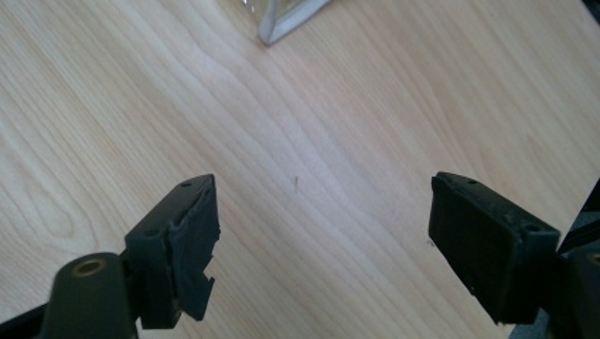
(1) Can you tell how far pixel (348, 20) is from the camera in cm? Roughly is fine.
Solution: 22 centimetres
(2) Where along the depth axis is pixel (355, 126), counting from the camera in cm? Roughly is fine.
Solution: 21 centimetres
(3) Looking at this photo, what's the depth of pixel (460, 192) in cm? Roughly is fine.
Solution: 8 centimetres
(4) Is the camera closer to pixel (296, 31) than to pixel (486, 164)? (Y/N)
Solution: Y
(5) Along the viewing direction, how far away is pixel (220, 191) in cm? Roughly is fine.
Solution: 17 centimetres
